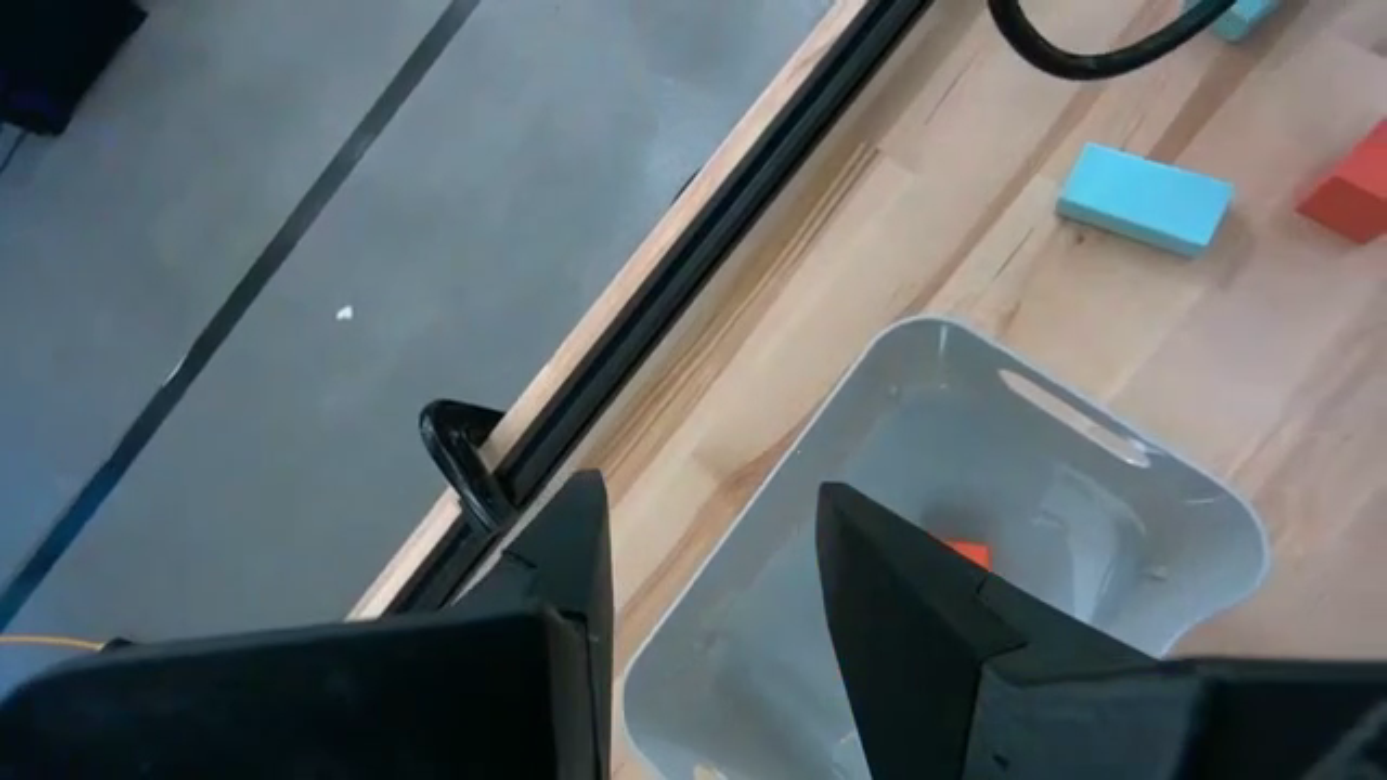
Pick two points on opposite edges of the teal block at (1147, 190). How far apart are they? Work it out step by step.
Physical span ≈ 3.3 cm
Edge pixels: (1133, 236), (1157, 162)
Span in pixels = √((1157 - 1133)² + (236 - 162)²) = 78 px
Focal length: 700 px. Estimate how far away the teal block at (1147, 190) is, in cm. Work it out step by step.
Distance from the camera = focal length · physical span / span in pixels = 700 · 3.3 / 78 = 29.6 cm
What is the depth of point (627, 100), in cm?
145.0
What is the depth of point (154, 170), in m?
1.916
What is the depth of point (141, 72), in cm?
199.6
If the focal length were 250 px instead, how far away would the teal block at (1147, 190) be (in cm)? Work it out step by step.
Distance from the camera = focal length · physical span / span in pixels = 250 · 3.3 / 78 = 10.6 cm
